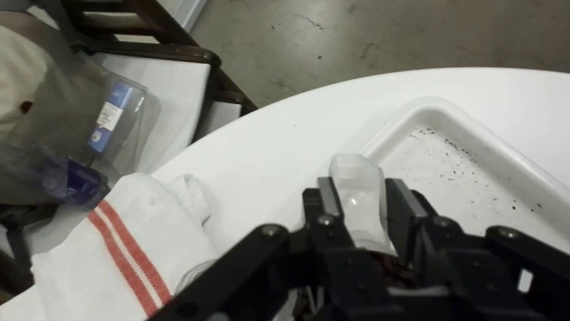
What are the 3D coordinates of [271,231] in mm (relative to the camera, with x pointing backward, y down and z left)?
(-119, 22, 4)

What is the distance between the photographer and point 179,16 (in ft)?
5.396

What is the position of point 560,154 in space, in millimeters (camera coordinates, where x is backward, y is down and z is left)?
(-325, -6, -239)

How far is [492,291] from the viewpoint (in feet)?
0.293

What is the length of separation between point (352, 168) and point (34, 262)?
1.220 ft

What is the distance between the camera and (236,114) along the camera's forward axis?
81.4 cm

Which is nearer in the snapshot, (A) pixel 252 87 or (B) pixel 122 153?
(B) pixel 122 153

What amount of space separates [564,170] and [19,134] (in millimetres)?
683

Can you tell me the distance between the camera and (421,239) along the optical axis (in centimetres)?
12.4

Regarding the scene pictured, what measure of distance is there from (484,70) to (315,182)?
20.0 cm

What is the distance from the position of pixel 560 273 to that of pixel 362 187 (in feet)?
0.260

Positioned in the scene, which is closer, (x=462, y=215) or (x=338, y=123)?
(x=462, y=215)

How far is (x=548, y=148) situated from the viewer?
0.329 metres

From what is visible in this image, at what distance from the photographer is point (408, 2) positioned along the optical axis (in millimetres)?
1385

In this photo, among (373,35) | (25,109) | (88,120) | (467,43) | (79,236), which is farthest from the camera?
(373,35)

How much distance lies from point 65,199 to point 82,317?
342 mm

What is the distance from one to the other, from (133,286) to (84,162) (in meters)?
0.386

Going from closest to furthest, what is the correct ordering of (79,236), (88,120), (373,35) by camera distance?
(79,236) → (88,120) → (373,35)

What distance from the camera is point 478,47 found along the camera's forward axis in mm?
1244

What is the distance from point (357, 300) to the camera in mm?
86

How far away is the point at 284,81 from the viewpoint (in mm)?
1404

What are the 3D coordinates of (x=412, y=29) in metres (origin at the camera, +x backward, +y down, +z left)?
(-1.341, -0.469, -0.454)

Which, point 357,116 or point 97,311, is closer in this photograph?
point 97,311
